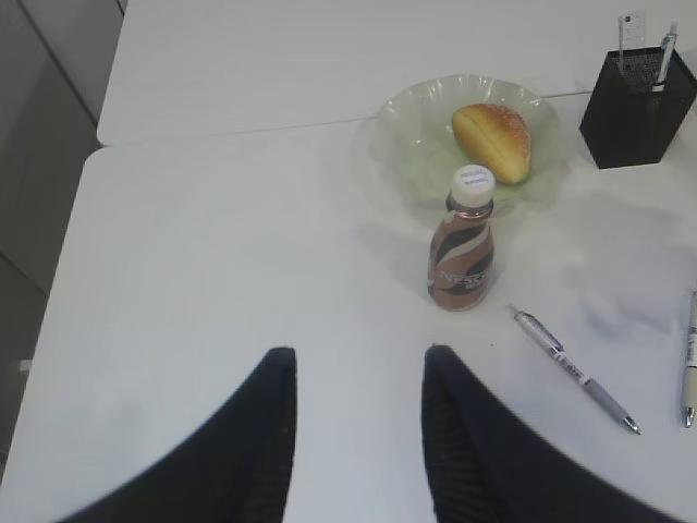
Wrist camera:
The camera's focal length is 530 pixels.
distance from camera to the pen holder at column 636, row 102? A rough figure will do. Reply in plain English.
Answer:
Along the camera's viewing axis, the pen holder at column 636, row 102 is 54 centimetres out.
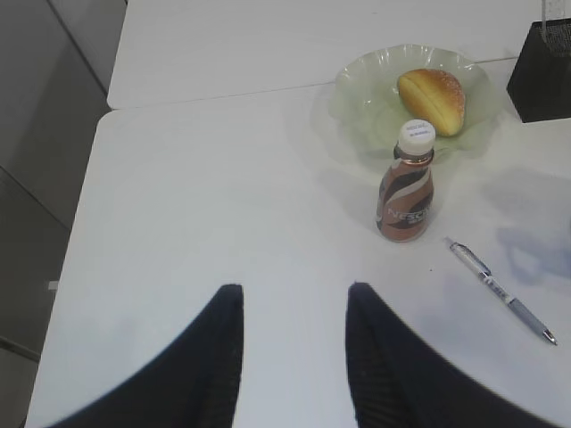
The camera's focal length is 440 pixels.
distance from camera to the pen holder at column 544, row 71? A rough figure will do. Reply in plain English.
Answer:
Along the camera's viewing axis, the pen holder at column 544, row 71 is 54 centimetres out.
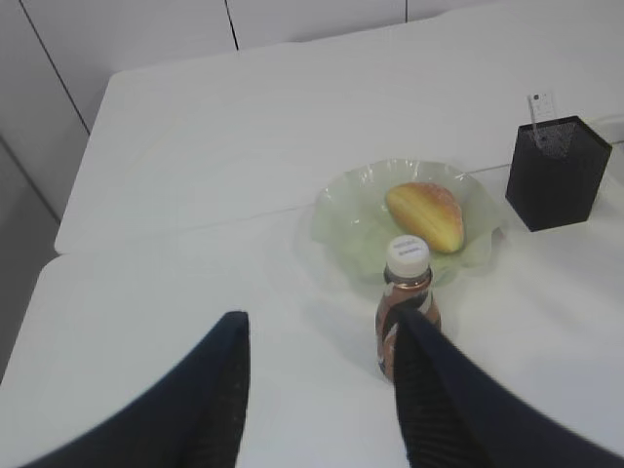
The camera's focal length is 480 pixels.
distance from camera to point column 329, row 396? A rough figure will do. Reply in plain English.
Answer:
Along the camera's viewing axis, point column 329, row 396 is 45 centimetres out.
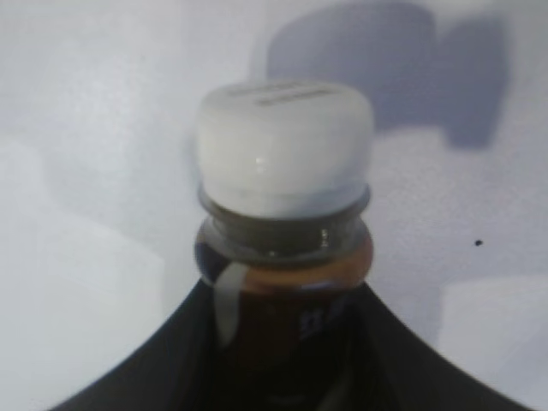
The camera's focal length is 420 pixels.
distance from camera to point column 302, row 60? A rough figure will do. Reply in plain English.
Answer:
Along the camera's viewing axis, point column 302, row 60 is 9 centimetres out.
